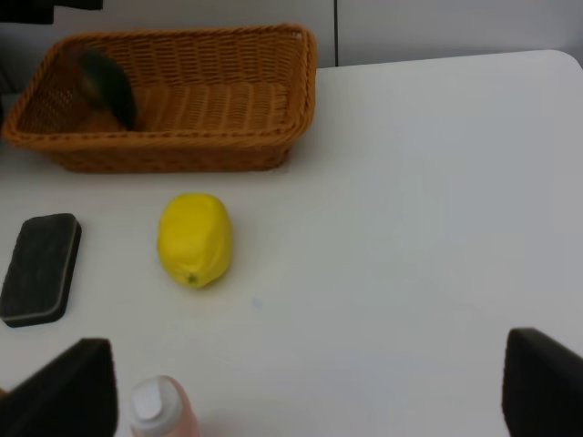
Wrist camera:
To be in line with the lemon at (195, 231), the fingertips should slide 7.7 cm to the left.
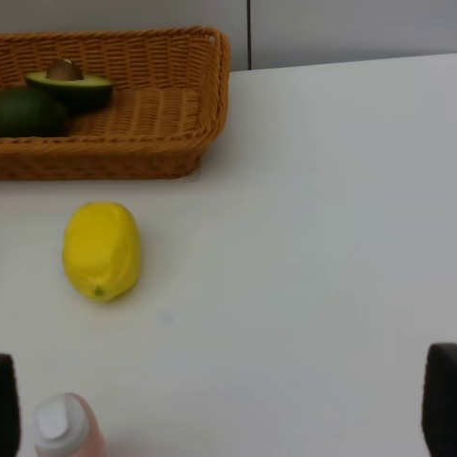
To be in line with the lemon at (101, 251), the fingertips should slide 7.6 cm to the left.
